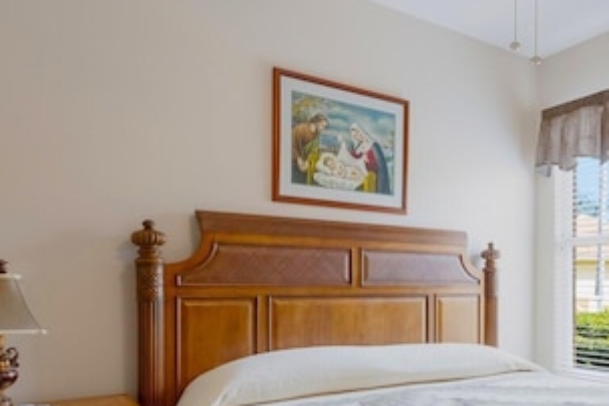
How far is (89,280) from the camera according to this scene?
2.48 m

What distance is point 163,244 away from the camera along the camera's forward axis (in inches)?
100

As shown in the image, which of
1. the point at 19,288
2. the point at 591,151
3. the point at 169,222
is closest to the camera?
the point at 19,288

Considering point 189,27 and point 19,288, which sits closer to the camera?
point 19,288

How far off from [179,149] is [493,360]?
1.74 m

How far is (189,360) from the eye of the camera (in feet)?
8.21

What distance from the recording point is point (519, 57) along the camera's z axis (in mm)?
3680

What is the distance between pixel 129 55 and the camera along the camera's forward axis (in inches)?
105

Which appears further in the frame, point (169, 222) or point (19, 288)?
point (169, 222)

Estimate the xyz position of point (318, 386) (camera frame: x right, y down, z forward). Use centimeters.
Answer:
(6, 73, 226)

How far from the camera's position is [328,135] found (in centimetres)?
300

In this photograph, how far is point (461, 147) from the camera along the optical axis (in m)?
3.40

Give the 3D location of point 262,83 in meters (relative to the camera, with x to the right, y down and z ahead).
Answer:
(-0.16, -0.55, 2.91)

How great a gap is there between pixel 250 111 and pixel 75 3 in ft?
2.49

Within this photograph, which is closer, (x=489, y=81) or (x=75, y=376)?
(x=75, y=376)

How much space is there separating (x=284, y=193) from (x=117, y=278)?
0.82 meters

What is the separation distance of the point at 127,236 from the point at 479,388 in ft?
5.19

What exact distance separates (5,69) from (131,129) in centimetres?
45

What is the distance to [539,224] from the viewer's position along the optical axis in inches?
142

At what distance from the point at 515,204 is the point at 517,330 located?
0.82 meters

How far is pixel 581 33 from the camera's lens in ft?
10.9

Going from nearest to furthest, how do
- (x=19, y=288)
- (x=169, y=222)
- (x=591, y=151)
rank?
(x=19, y=288) < (x=169, y=222) < (x=591, y=151)

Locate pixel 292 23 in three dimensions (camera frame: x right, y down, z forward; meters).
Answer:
(-0.02, -0.86, 3.01)
